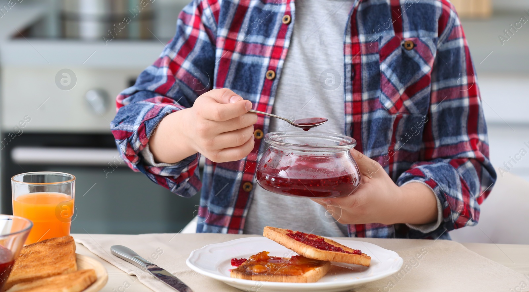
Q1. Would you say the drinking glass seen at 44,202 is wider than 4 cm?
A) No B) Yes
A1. B) Yes

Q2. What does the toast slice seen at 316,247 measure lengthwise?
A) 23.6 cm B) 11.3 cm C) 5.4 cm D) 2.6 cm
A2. B) 11.3 cm

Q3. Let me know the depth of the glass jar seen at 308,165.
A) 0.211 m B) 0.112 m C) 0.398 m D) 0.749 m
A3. D) 0.749 m

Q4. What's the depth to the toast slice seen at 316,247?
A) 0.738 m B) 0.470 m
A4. A) 0.738 m

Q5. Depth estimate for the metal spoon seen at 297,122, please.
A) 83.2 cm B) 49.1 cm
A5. A) 83.2 cm

